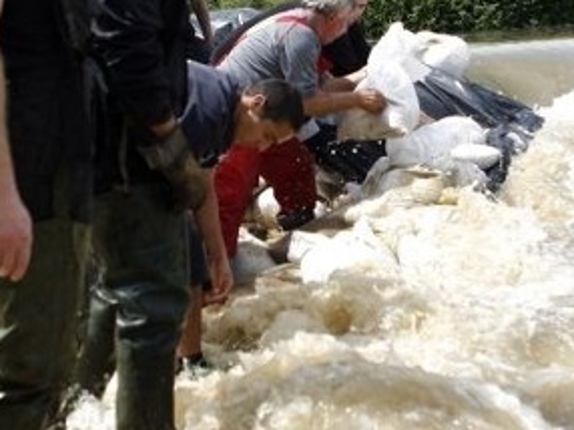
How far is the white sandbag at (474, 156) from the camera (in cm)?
623.8
